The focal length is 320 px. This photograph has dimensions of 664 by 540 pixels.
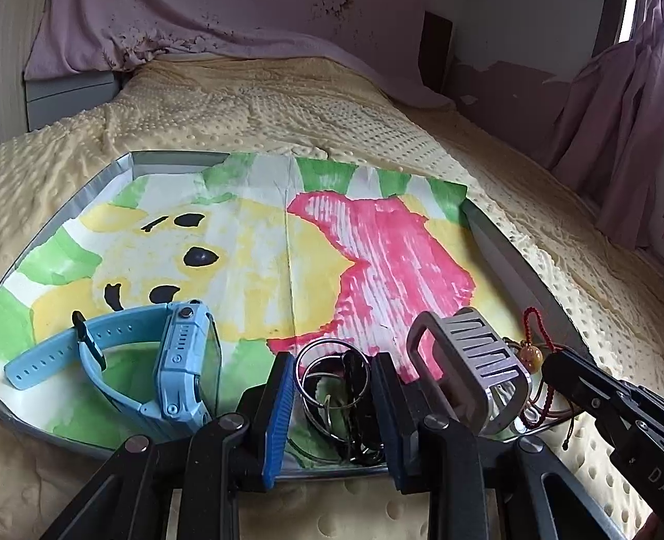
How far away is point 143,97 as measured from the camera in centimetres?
56.6

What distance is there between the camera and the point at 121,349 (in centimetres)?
12.9

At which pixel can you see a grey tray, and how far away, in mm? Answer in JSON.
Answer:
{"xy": [509, 251], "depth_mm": 255}

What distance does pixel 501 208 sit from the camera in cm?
56.5

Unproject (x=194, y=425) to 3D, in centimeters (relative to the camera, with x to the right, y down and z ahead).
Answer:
(-4.7, 5.2, 9.2)

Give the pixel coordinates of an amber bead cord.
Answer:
(530,358)

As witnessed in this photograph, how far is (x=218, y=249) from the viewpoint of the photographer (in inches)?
8.27

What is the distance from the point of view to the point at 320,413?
133 millimetres

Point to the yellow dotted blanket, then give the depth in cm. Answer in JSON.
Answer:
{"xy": [338, 91], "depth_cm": 77.9}

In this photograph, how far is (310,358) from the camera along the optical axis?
158 mm

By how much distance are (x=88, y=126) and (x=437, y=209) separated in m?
0.49

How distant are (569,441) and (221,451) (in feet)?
0.63

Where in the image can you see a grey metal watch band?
(473, 365)

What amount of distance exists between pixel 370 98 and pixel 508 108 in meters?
0.70

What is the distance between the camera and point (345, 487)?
0.353 ft

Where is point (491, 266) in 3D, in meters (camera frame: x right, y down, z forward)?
(0.149, -0.004, 0.272)

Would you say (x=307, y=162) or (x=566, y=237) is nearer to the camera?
(x=307, y=162)

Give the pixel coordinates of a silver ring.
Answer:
[330,373]

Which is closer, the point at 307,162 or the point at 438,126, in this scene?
the point at 307,162

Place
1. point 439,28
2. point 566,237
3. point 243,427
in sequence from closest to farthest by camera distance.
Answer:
point 243,427 < point 566,237 < point 439,28

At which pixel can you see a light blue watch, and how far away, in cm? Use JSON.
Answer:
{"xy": [167, 365], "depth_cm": 9.1}

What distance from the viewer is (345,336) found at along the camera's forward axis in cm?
17.5

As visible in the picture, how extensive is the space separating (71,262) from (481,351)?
238mm
